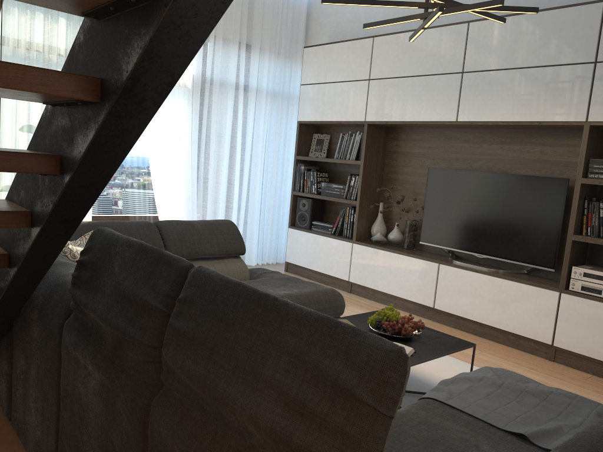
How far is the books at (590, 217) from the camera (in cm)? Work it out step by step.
Edge pixels: (591, 198), (590, 236)
Actual size ≈ 27.2 cm
Size in the image = √((591 − 590)² + (236 − 198)²) = 38 px
Focal length ≈ 520 px
Distance = focal length × actual size / size in the image = 520 × 27.2 / 38 = 372.2 cm
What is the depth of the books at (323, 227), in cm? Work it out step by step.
Edge pixels: (311, 224), (332, 229)
Actual size ≈ 22.9 cm
Size in the image = √((332 − 311)² + (229 − 224)²) = 22 px
Distance = focal length × actual size / size in the image = 520 × 22.9 / 22 = 541.3 cm
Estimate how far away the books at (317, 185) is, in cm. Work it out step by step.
Edge pixels: (316, 170), (316, 194)
Actual size ≈ 26.0 cm
Size in the image = 194 − 170 = 24 px
Distance = focal length × actual size / size in the image = 520 × 26.0 / 24 = 563.3 cm
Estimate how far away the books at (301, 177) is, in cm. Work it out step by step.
Edge pixels: (303, 163), (303, 192)
Actual size ≈ 32.2 cm
Size in the image = 192 − 163 = 29 px
Distance = focal length × actual size / size in the image = 520 × 32.2 / 29 = 577.4 cm
